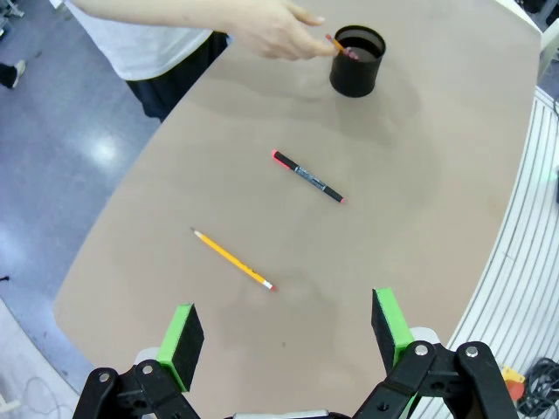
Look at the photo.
[request] The surface at 120,235 or the surface at 310,37, farther from camera? Reply in plain English.
[reply] That would be the surface at 120,235.
[request] Out of the surface at 286,92 and the surface at 310,346, which is closer in? Reply in plain English.
[reply] The surface at 310,346 is closer.
[request] Depth estimate for the surface at 511,275, please. Measure in inches. Reply in plain English.
[reply] Somewhere near 21.9 inches.
[request] Given 10 inches, is the yellow pencil at 233,258 nearer the camera than that?
[reply] no
[request] In this picture, how far from the camera is the surface at 98,232? Measure in inches. Reply in plain English.
[reply] 19.7 inches from the camera.
[request] How far back from the lens is the surface at 444,128? Measure in inches. Reply in plain English.
[reply] 19.5 inches, roughly.
